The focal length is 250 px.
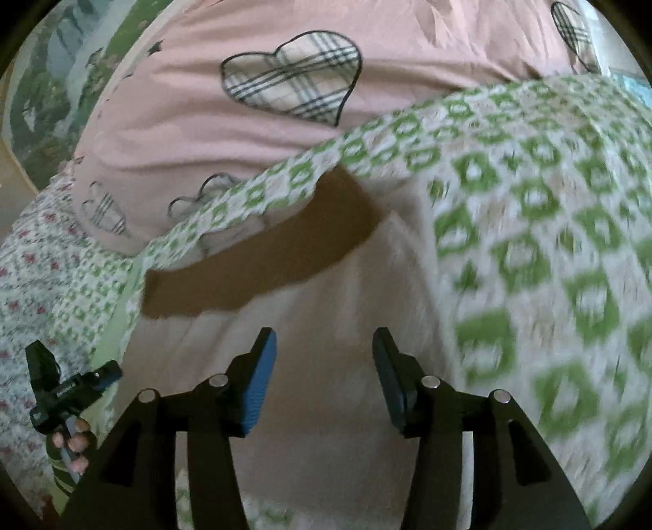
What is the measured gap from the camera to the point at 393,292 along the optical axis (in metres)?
0.163

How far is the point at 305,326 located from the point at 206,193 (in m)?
0.380

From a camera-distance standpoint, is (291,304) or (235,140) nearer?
(291,304)

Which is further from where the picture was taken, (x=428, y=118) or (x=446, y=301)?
(x=428, y=118)

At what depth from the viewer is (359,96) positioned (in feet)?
1.006

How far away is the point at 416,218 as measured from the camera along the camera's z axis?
18.3 centimetres

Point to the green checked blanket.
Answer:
(550, 244)

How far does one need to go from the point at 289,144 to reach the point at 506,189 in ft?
1.073

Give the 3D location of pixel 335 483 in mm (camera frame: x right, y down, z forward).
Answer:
(8, 135, 115)

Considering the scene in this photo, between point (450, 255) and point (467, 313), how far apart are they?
49mm

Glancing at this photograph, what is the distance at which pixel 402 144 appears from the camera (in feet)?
0.880

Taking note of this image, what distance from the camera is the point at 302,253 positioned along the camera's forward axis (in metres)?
0.239

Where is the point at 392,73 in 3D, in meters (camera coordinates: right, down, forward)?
(0.097, -0.274, 0.264)

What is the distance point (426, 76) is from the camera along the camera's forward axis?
0.256m

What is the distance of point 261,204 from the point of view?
0.359 metres

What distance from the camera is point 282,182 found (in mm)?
358

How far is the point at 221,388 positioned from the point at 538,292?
0.174 m

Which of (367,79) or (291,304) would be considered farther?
(367,79)
